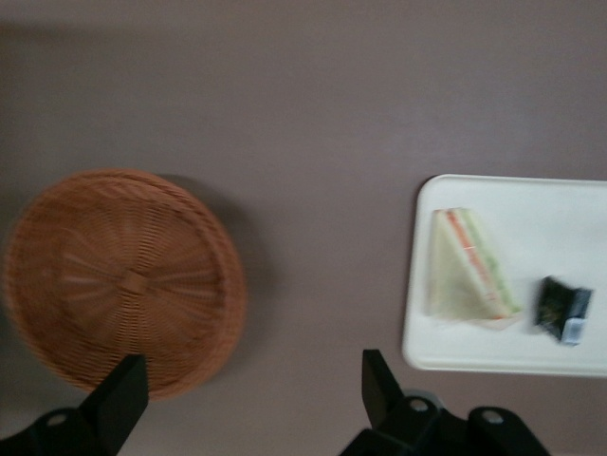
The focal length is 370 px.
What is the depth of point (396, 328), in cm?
50.1
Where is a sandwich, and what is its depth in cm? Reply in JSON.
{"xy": [469, 266], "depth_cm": 48.4}
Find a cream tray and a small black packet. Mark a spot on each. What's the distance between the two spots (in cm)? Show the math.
Cream tray: pixel (570, 353), depth: about 50.4 cm
Small black packet: pixel (564, 308), depth: about 45.2 cm
Difference in the image plane: about 8.6 cm
Depth difference = 50.4 - 45.2 = 5.2 cm
Total distance = sqrt(difference in the image plane^2 + depth difference^2) = sqrt(8.6^2 + 5.2^2) = 10.0 cm
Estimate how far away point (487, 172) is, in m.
0.47
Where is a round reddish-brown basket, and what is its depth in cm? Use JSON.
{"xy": [123, 276], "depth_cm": 48.1}
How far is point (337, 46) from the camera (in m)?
0.44
